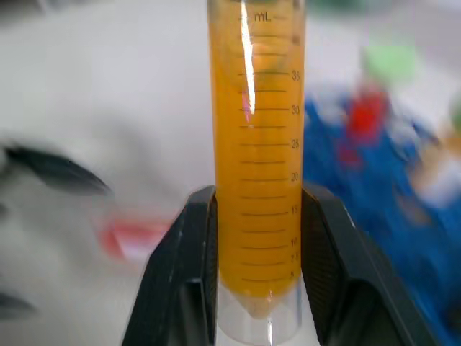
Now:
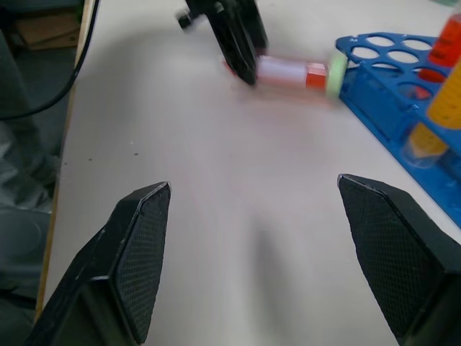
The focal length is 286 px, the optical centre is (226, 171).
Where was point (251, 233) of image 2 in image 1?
out of view
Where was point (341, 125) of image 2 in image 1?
hidden
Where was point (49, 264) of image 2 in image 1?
out of view
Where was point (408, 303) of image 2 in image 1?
on the gripper
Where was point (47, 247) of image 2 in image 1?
out of view
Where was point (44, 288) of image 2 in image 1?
out of view
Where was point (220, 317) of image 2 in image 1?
out of view
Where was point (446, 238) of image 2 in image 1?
on the gripper
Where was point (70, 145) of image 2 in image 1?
out of view
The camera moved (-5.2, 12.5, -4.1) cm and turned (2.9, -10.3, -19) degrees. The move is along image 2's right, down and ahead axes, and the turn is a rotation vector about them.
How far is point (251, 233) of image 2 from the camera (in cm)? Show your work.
Same point in image 1: out of view, so can't triangulate
Depth: about 18.9 cm
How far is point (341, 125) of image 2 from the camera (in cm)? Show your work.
Same point in image 1: hidden, so can't triangulate
Depth: about 27.1 cm
